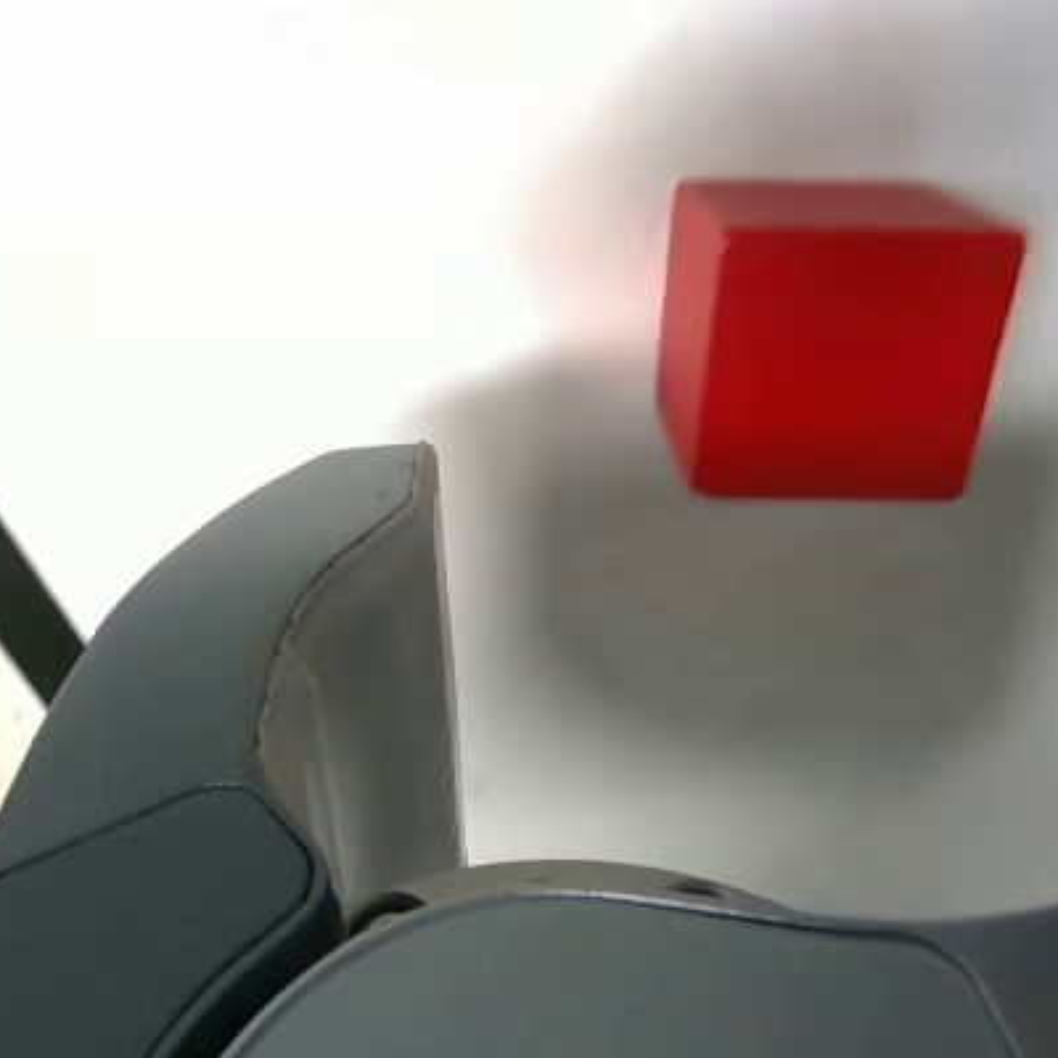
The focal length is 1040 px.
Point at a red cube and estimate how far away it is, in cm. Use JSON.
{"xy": [837, 313], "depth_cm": 14.1}
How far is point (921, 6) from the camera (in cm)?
15.6
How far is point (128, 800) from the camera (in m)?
0.07
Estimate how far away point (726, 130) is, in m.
0.17
